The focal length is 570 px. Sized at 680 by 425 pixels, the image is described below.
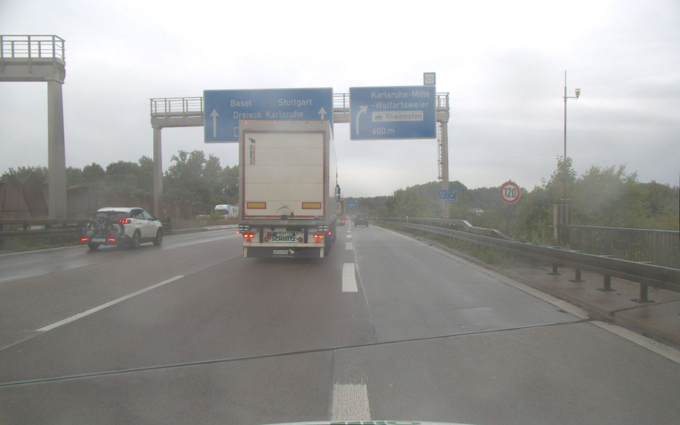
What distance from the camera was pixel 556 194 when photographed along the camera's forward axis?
25071 millimetres

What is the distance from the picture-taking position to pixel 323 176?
1543 cm

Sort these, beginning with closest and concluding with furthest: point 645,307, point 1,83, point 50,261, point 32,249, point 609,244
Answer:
point 645,307
point 609,244
point 50,261
point 32,249
point 1,83

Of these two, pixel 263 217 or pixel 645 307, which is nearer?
pixel 645 307

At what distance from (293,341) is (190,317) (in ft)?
7.09

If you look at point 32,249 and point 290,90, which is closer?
point 32,249

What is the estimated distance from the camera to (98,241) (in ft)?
63.7

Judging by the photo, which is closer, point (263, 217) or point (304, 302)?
point (304, 302)

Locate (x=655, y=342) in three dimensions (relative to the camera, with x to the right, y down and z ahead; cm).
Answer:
(367, 150, 676)

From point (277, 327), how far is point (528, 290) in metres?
5.70

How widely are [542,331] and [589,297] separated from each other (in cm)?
296

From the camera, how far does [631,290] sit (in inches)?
407

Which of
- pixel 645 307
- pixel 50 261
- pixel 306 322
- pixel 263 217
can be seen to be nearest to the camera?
pixel 306 322

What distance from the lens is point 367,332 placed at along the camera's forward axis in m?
7.14

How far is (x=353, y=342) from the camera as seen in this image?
6.71 meters

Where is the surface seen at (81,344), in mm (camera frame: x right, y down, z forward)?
(-2964, 1447, 6412)

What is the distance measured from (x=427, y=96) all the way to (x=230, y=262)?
90.4ft

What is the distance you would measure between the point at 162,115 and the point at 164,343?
36.0 m

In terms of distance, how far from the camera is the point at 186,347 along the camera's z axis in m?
6.28

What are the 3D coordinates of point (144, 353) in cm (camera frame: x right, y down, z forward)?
(-215, 147, 611)

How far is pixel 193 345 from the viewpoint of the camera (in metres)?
6.45

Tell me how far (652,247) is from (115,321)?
9406mm

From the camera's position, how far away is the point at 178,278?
12.6 metres
